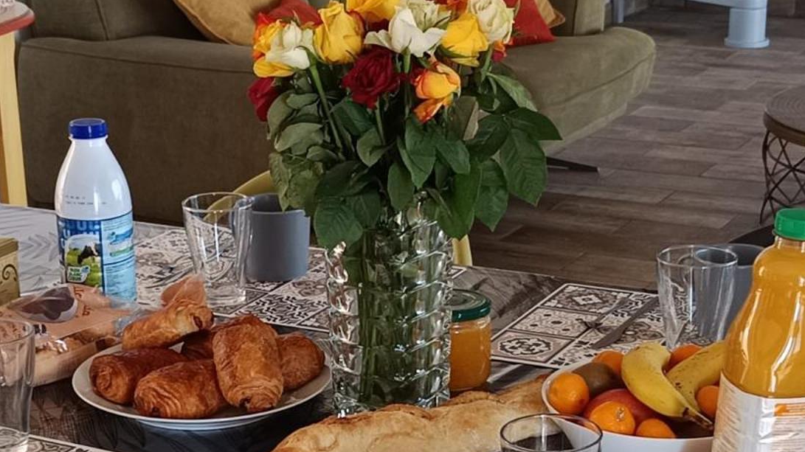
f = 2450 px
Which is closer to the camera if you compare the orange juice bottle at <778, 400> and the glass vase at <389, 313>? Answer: The orange juice bottle
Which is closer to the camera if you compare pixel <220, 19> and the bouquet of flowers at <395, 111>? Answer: The bouquet of flowers at <395, 111>
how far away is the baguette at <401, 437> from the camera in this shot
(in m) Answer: 2.13m
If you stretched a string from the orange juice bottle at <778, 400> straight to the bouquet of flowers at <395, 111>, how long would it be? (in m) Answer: 0.43m
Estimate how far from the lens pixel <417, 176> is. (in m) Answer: 2.07m
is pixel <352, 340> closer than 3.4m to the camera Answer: Yes
